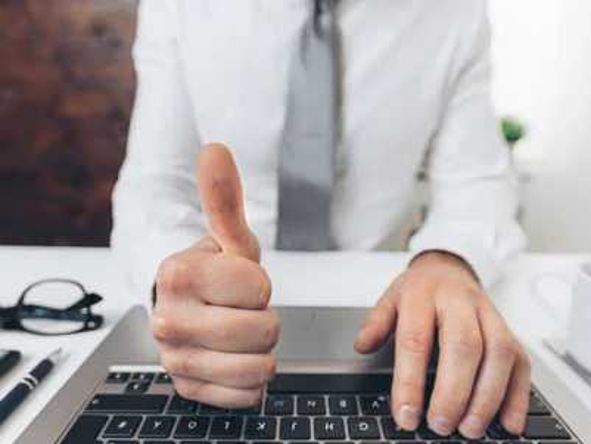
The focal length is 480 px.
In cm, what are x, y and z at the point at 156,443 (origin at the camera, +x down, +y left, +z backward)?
(13, 8, -27)

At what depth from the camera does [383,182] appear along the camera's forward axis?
78cm

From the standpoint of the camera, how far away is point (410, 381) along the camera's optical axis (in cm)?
30

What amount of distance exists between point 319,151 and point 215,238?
373 mm

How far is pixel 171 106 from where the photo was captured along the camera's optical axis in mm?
722

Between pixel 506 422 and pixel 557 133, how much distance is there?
59.7 inches

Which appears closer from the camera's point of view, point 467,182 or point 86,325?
point 86,325

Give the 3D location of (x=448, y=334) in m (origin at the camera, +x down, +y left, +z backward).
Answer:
(0.08, -0.10, -0.32)

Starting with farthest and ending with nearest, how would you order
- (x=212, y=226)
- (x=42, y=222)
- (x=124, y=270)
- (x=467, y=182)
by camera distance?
(x=42, y=222) > (x=467, y=182) > (x=124, y=270) > (x=212, y=226)

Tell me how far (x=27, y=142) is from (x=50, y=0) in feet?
1.41

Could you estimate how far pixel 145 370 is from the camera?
0.35m

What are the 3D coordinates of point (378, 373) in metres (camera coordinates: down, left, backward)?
(0.11, -0.06, -0.34)

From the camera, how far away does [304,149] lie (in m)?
0.67

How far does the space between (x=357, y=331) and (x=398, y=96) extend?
45cm

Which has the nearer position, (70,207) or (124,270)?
(124,270)

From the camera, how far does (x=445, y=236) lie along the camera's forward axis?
21.0 inches

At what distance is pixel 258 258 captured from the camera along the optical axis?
12.9 inches

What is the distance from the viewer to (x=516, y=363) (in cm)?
31

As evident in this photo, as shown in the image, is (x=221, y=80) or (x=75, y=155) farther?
(x=75, y=155)

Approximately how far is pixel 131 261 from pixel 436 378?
33 centimetres

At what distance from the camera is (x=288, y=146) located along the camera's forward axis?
667 millimetres

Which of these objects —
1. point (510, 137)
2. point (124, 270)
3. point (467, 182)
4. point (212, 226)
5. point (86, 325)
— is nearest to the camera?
point (212, 226)

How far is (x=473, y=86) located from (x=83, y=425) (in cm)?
72
